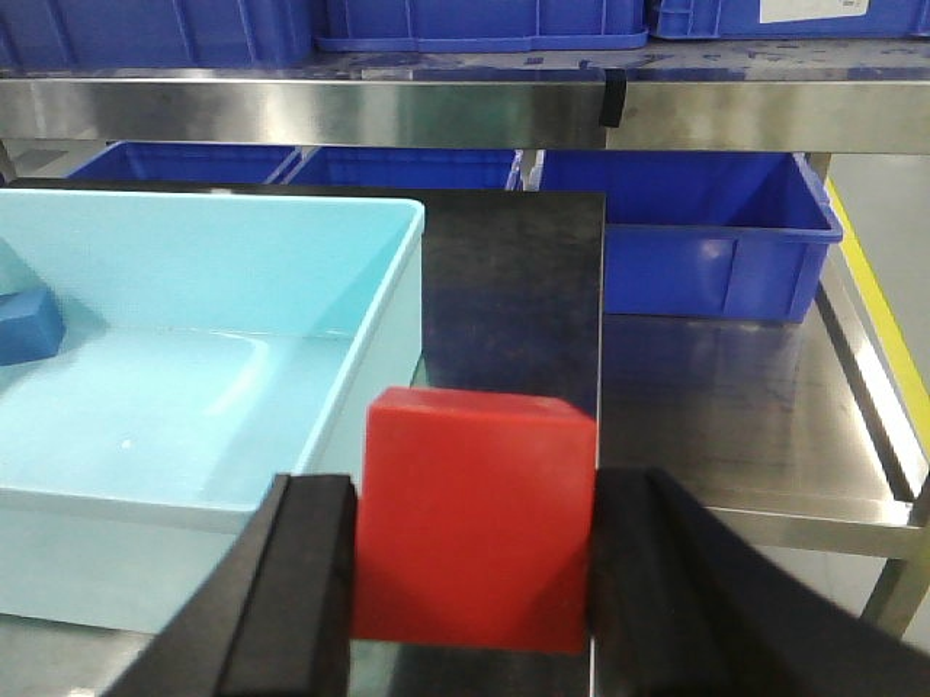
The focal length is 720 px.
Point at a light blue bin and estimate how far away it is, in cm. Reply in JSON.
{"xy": [240, 325], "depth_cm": 48.2}
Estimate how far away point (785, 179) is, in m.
1.202
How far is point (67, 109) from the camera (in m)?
0.682
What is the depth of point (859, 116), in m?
0.544
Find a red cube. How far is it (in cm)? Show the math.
Position in the image: (475, 504)
Edge pixels: (359, 513), (588, 525)
Size in pixels = √((588 − 359)² + (525 − 513)²) = 229 px
True size ≈ 3.3 cm
Depth = focal length × true size / size in pixels = 720 × 3.3 / 229 = 10.4 cm
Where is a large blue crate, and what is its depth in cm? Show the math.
Position in the image: (364, 25)
Edge pixels: (329, 26), (644, 26)
Size in pixels = 644 − 329 = 315 px
True size ≈ 32.1 cm
Depth = focal length × true size / size in pixels = 720 × 32.1 / 315 = 73.4 cm
